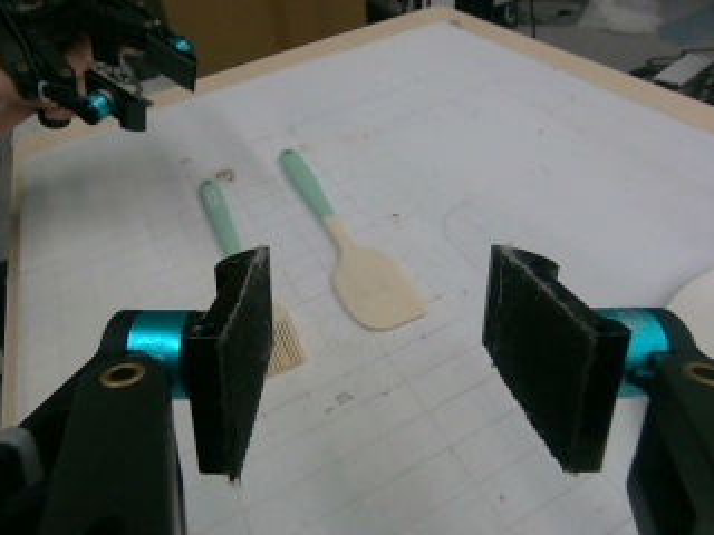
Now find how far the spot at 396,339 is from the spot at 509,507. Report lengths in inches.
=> 3.8 inches
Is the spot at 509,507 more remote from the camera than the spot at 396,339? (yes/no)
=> no
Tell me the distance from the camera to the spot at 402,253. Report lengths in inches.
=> 12.5 inches
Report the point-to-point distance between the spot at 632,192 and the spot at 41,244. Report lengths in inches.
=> 17.1 inches
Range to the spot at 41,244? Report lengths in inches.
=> 14.4 inches
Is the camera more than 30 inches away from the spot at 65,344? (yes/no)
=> no
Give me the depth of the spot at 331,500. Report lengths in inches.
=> 8.3 inches
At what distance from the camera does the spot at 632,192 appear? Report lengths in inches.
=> 13.3 inches
